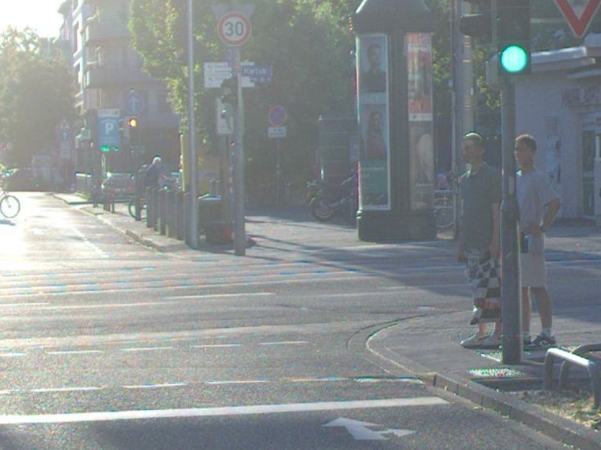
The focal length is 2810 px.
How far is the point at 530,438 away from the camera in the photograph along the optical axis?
1660cm

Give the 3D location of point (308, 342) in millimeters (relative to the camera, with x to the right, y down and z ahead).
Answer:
(73, 1062, 25552)

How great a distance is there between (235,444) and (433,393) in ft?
12.9

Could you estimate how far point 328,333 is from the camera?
26.6 metres

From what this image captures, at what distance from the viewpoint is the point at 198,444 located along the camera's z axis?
16170mm

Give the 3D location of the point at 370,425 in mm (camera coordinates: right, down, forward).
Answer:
(435, 1236, 17502)

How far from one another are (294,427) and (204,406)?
145 centimetres

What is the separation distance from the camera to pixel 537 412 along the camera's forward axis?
17872mm

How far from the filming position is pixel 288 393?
20.0m

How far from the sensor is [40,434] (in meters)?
16.5

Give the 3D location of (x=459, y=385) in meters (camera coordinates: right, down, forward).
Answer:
(1.18, 1.19, 20.87)

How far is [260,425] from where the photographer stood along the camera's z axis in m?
17.5

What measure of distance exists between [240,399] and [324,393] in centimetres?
83

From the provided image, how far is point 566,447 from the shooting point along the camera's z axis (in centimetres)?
1602

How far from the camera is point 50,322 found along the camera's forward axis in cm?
2824
